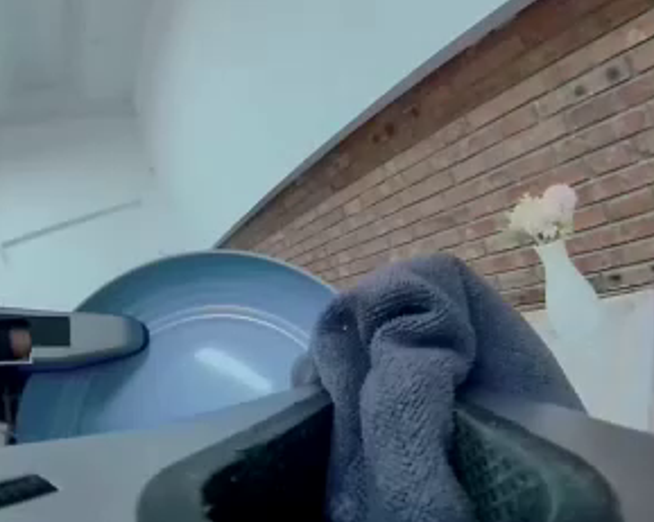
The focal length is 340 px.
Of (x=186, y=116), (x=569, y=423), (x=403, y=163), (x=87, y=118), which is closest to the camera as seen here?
(x=569, y=423)

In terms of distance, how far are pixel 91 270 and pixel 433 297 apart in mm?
3720

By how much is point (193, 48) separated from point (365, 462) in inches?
89.36

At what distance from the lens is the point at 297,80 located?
45.39 inches

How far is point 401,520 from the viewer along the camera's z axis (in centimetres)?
8.1

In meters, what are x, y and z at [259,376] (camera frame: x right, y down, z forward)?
(-0.047, 0.079, 0.234)

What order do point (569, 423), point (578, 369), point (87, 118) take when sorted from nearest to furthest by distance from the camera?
point (569, 423) → point (578, 369) → point (87, 118)

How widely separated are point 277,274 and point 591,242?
860 mm

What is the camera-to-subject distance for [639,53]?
0.469 metres

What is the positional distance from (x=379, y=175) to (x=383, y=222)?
19.0 centimetres

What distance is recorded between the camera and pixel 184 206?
2.898m

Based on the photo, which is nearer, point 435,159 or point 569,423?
point 569,423

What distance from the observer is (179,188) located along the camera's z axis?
9.246 feet

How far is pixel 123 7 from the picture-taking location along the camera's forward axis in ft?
7.070

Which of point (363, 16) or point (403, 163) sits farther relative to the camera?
point (403, 163)

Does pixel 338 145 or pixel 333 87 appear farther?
pixel 338 145

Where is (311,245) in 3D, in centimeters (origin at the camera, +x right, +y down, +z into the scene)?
(-8.5, -8.2, 181.0)

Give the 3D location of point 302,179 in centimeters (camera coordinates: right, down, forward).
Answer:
(-12.7, -39.5, 164.7)

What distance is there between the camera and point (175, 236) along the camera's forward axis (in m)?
3.441

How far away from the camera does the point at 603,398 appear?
417 millimetres

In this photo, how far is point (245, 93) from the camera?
1.466 meters

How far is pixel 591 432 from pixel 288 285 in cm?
19.9

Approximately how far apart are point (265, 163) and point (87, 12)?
2.224 m
